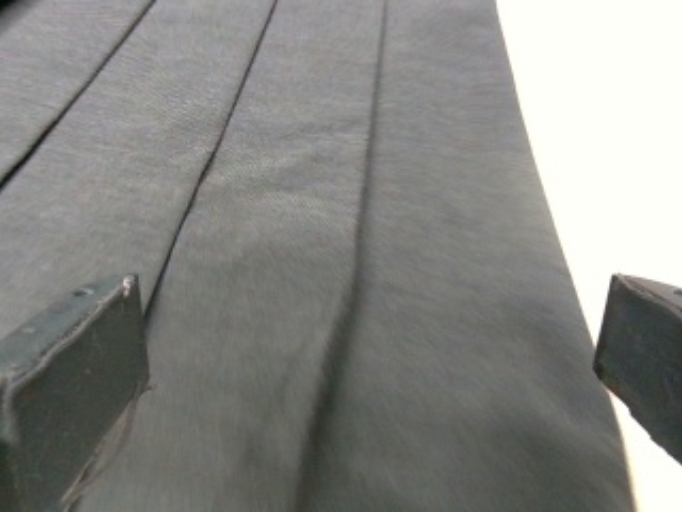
**Could you figure out which of pixel (x=497, y=378) and pixel (x=636, y=161) is farther away?**
My answer is pixel (x=636, y=161).

**How far away does pixel (x=561, y=459) sit from the point where this was shot? In cm, please.**
It's 11.3 cm away.

**Under 9.4 cm from the camera, pixel (x=578, y=158)? (Y/N)**
N

**Can you tell me which is farther away, pixel (x=109, y=491) or pixel (x=610, y=165)?**
The farther one is pixel (x=610, y=165).

